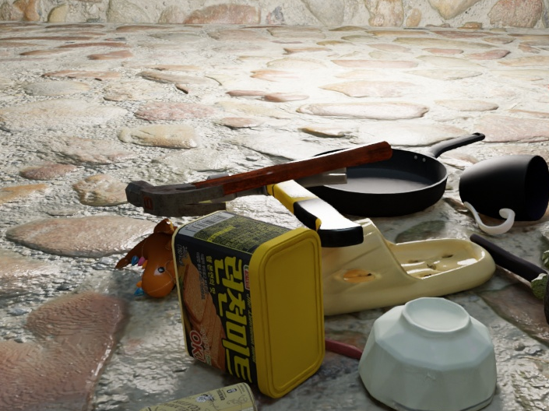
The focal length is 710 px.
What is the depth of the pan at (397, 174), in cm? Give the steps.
Opposite edges: (309, 189), (484, 135)
True size across the line of sight ≈ 26.8 cm
Apparent size = √((484 − 309)² + (189 − 135)²) = 183 px
Depth = focal length × true size / apparent size = 710 × 26.8 / 183 = 104.0 cm
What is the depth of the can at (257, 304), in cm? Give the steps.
Opposite edges: (259, 220), (260, 392)
True size across the line of sight ≈ 14.2 cm
Apparent size = √((260 − 259)² + (392 − 220)²) = 172 px
Depth = focal length × true size / apparent size = 710 × 14.2 / 172 = 58.6 cm
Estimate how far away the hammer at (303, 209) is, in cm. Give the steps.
Opposite edges: (268, 185), (354, 244)
True size across the line of sight ≈ 11.3 cm
Apparent size = √((354 − 268)² + (244 − 185)²) = 104 px
Depth = focal length × true size / apparent size = 710 × 11.3 / 104 = 77.1 cm
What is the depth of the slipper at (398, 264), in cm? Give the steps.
Opposite edges: (322, 288), (495, 262)
True size across the line of sight ≈ 17.9 cm
Apparent size = √((495 − 322)² + (288 − 262)²) = 175 px
Depth = focal length × true size / apparent size = 710 × 17.9 / 175 = 72.6 cm
